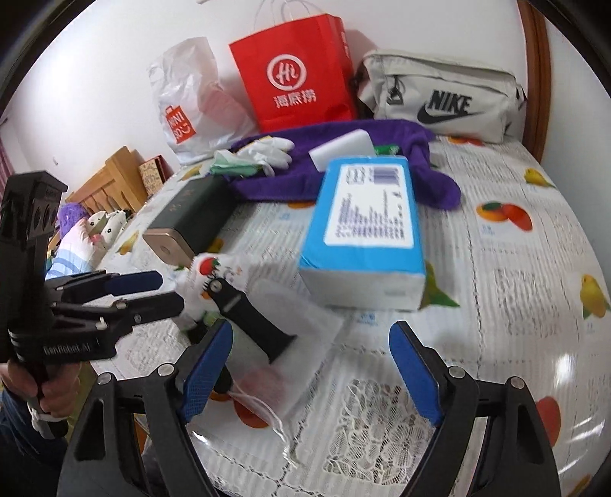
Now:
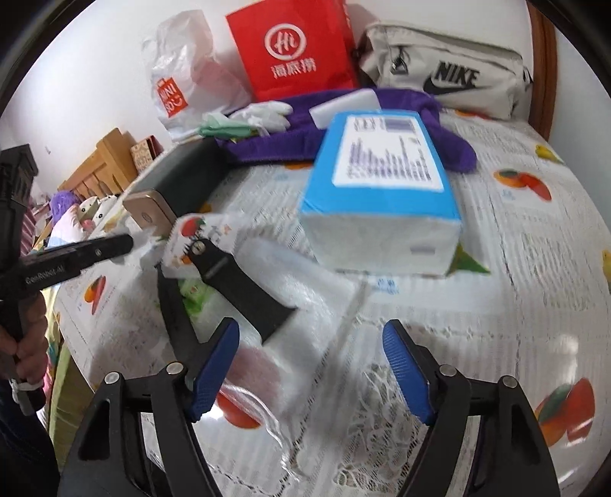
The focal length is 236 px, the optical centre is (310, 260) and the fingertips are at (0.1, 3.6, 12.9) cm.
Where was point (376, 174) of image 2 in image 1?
[359, 233]
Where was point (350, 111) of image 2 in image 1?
[345, 158]
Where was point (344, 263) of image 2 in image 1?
[335, 301]
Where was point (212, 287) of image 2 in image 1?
[229, 319]
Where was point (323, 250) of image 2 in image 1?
[318, 292]
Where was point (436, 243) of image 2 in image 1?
[406, 288]
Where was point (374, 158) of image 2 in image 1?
[359, 216]
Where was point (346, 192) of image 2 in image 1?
[335, 251]
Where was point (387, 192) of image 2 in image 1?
[366, 250]
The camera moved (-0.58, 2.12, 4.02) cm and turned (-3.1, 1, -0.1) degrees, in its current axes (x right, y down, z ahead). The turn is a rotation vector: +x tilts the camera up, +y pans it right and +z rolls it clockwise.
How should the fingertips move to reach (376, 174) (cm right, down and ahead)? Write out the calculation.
Match in image 1: (359, 233)
Lens distortion: too large to triangulate
Estimated depth ≈ 12.6 cm
Right of the camera ≈ 3.8 cm
Down from the camera ≈ -4.9 cm
From the fingertips = (right, down, depth) − fingertips = (3.8, -4.9, 12.6) − (0.1, 3.6, 12.9) = (3.7, -8.5, -0.3) cm
Between the fingers? no
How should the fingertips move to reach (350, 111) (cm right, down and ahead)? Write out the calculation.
Match in image 1: (345, 158)
Lens distortion: too large to triangulate
Estimated depth ≈ 19.7 cm
Right of the camera ≈ 4.0 cm
Down from the camera ≈ -14.6 cm
From the fingertips = (right, down, depth) − fingertips = (4.0, -14.6, 19.7) − (0.1, 3.6, 12.9) = (3.9, -18.2, 6.8) cm
Between the fingers? no
